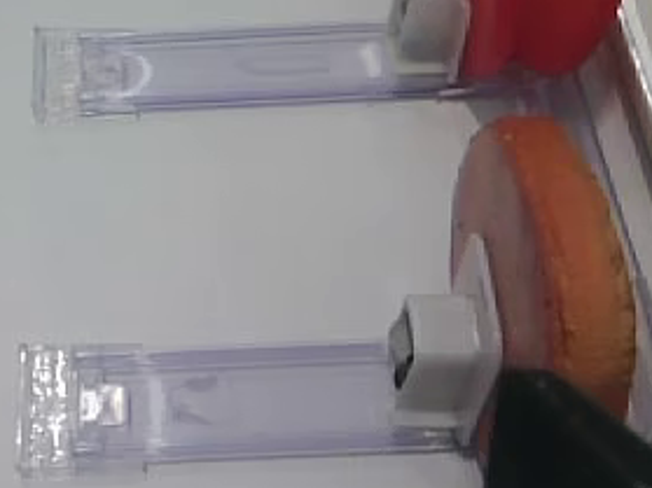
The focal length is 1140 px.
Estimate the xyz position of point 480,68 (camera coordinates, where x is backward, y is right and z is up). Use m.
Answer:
(-0.378, 0.050, 0.057)

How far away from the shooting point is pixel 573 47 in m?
0.366

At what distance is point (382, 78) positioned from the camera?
40.5cm

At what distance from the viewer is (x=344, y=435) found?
0.336 meters

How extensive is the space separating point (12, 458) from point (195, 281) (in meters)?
0.077

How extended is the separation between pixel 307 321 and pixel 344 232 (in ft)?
0.113

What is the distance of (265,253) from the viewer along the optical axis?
0.366 metres

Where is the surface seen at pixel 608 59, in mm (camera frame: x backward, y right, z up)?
(-413, 98, 65)

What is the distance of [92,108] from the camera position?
39.0cm

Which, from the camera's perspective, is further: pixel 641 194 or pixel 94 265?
pixel 641 194

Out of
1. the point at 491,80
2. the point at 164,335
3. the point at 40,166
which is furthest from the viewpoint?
the point at 491,80

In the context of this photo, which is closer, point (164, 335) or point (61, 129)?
point (164, 335)

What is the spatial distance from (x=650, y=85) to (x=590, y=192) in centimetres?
14.8

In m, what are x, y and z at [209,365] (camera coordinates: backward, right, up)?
(-0.344, -0.035, -0.036)

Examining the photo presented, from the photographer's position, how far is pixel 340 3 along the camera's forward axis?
0.423 m

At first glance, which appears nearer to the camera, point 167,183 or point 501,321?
point 501,321

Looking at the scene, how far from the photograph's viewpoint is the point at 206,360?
0.345m

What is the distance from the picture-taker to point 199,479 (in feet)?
1.071

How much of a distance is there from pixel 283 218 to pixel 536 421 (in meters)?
0.268

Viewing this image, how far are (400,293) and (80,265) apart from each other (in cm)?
10.1

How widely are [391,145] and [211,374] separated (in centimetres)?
10.4

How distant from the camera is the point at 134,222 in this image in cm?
36.8

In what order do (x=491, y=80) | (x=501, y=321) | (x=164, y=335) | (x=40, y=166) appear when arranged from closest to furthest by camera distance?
1. (x=501, y=321)
2. (x=164, y=335)
3. (x=40, y=166)
4. (x=491, y=80)
